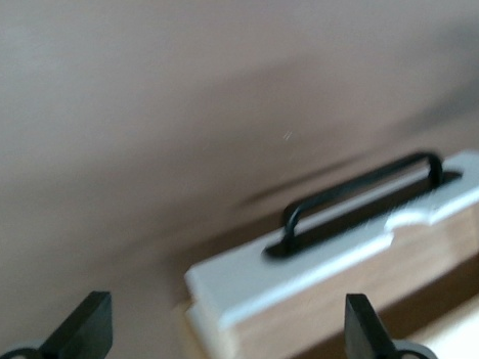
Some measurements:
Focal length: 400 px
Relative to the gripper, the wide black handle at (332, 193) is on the right.
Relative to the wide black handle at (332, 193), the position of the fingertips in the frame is lower.
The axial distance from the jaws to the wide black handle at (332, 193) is 204 millimeters.
